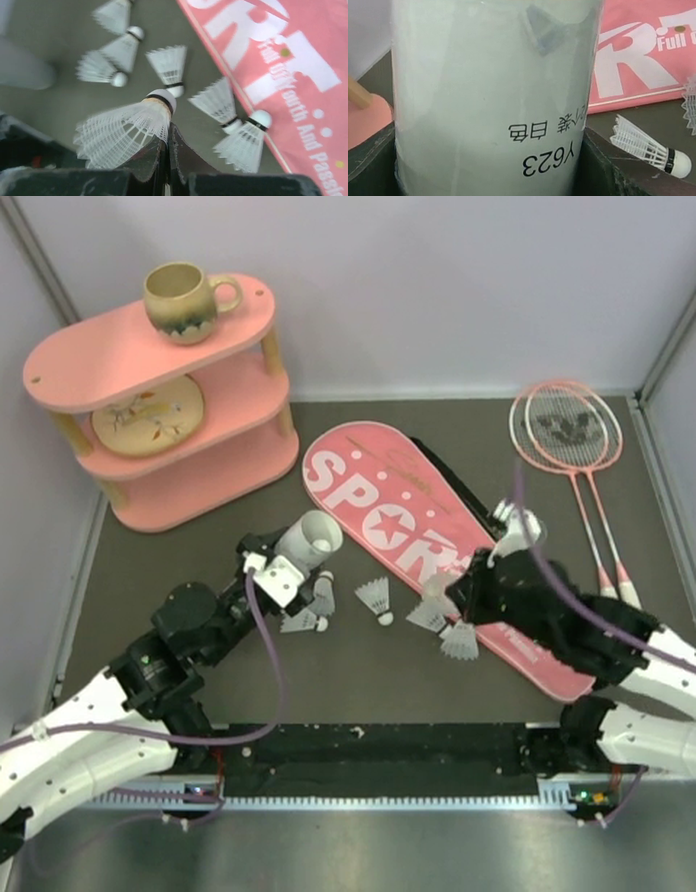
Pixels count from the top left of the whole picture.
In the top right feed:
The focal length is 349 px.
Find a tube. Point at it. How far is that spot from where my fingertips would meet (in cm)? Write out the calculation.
Where the fingertips would meet: pixel (486, 126), depth ~ 14.9 cm
Tube: pixel (493, 90), depth ~ 8.0 cm
Ahead = object depth - fingertip depth = 8.0 - 14.9 = -6.9 cm
Right of the fingertips ~ 0.1 cm
Down from the fingertips ~ -1.7 cm
Total distance = sqrt(ahead**2 + right**2 + down**2) = sqrt((-6.9)**2 + 0.1**2 + (-1.7)**2) = 7.1 cm
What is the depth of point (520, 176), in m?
0.09
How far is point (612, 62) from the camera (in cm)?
42.5
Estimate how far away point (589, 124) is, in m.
0.41
